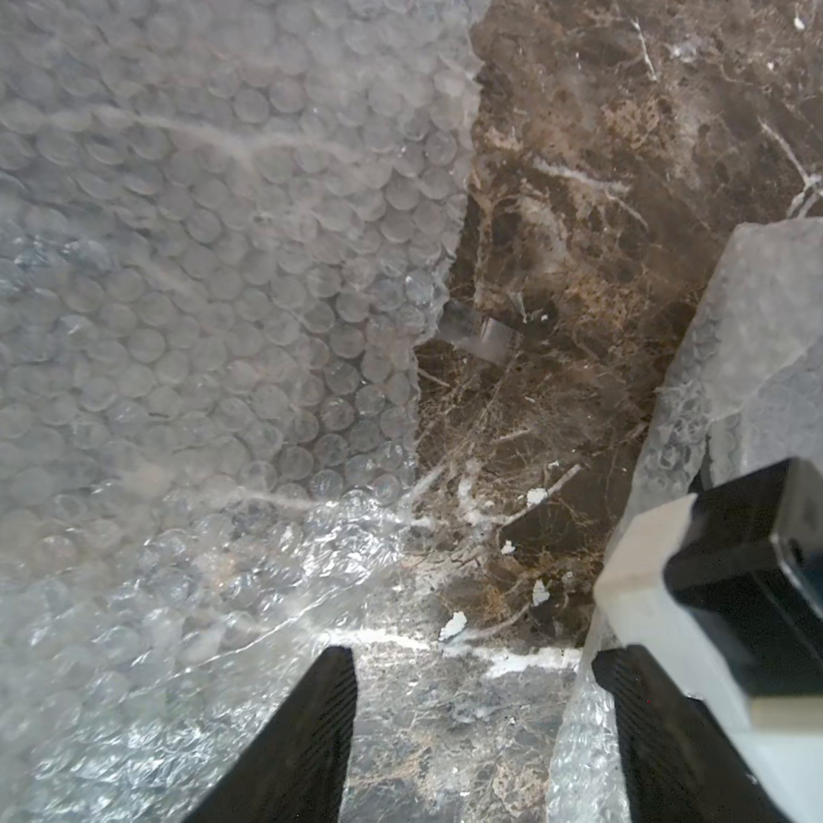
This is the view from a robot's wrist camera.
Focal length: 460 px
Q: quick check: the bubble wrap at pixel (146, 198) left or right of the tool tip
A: left
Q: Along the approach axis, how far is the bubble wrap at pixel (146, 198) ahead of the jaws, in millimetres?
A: 87 mm
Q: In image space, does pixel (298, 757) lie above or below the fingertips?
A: below
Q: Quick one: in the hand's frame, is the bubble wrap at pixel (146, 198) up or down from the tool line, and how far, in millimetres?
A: 79 mm up
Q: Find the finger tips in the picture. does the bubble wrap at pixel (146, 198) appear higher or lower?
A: higher
